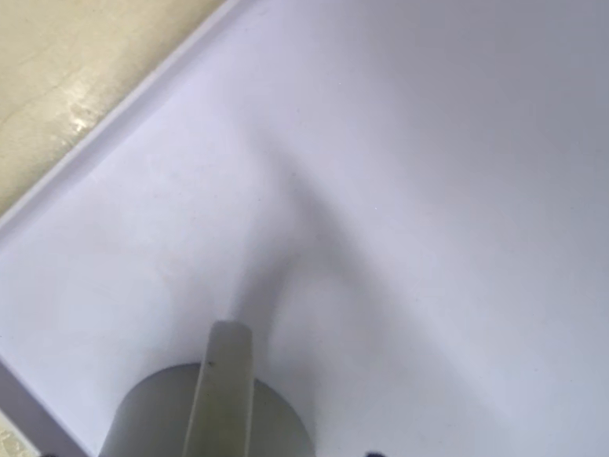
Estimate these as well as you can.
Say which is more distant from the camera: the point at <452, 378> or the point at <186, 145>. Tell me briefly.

It's the point at <452, 378>.

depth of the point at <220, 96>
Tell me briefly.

Its depth is about 16.4 centimeters.

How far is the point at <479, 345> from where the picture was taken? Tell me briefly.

19.5 centimeters, roughly.

